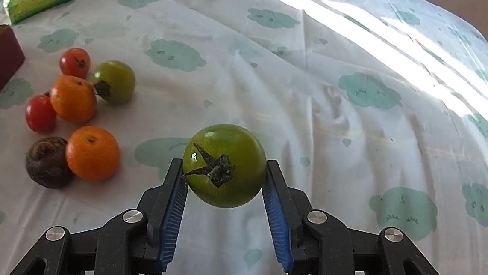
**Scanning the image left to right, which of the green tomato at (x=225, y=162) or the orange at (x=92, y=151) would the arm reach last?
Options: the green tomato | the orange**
the green tomato

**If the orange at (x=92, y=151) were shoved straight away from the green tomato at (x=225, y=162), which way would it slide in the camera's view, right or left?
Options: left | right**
left

